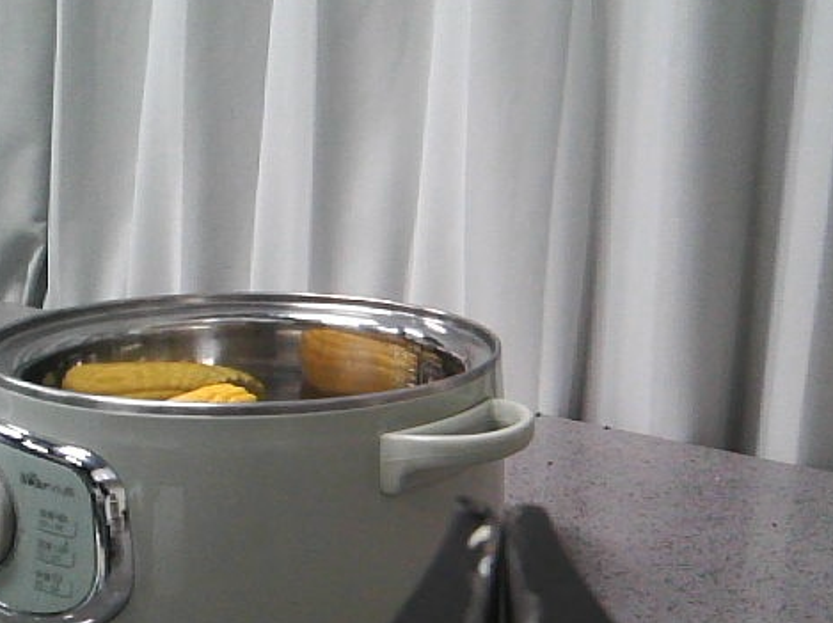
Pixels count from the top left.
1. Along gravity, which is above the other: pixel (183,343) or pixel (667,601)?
pixel (183,343)
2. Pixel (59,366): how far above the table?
~4.4 inches
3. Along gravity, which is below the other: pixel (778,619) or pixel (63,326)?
pixel (778,619)
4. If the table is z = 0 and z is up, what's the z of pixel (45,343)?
~4.9 inches
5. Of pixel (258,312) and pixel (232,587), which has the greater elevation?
pixel (258,312)
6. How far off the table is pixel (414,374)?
~3.9 inches
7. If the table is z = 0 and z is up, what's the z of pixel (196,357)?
~4.0 inches
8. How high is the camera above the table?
~9.2 inches
